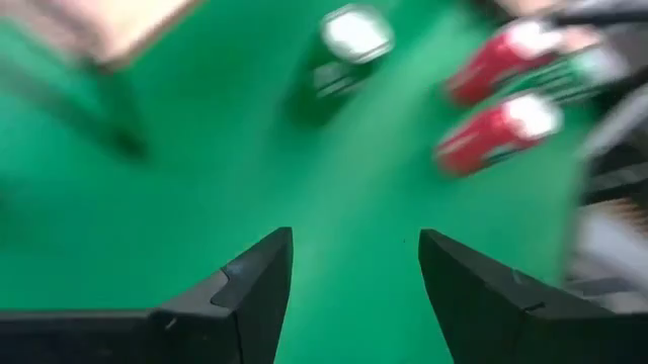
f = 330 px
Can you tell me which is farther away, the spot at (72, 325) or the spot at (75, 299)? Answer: The spot at (75, 299).
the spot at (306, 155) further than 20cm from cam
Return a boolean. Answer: True
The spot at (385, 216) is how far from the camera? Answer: 38.7cm.
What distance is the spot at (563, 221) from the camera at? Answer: 49.0cm.
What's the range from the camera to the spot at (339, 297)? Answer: 34.0cm.
